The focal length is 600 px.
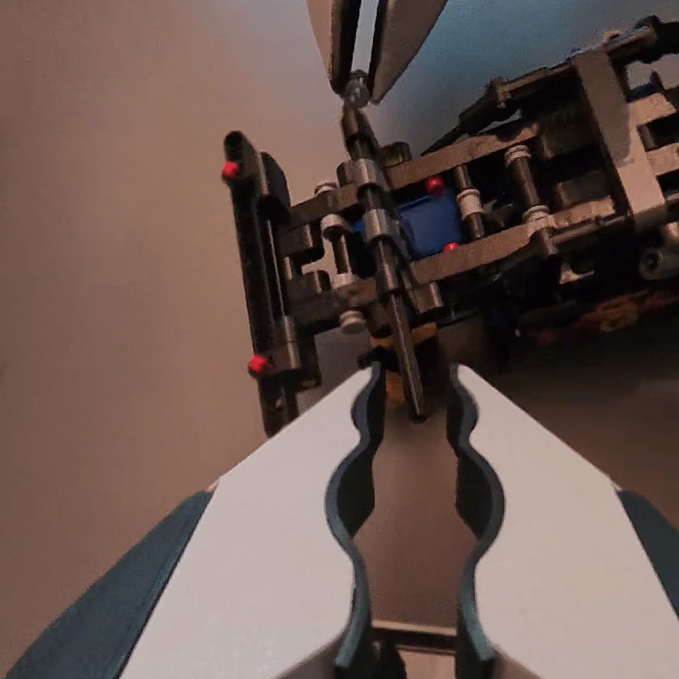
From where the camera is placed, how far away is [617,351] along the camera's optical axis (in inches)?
7.92

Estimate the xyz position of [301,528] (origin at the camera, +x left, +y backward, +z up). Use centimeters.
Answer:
(0.5, -8.6, -2.8)

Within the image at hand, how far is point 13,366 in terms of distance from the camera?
9.40 inches

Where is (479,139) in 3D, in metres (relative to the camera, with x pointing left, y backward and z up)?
(-0.041, -0.173, 0.053)

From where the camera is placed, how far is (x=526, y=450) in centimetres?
9.8

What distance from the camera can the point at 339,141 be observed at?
261mm

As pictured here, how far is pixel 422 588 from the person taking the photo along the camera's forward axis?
0.177 metres

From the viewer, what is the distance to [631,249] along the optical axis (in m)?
0.154

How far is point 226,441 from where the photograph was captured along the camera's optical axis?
8.33 inches

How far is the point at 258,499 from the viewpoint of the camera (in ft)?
0.303

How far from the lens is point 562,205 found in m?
0.156
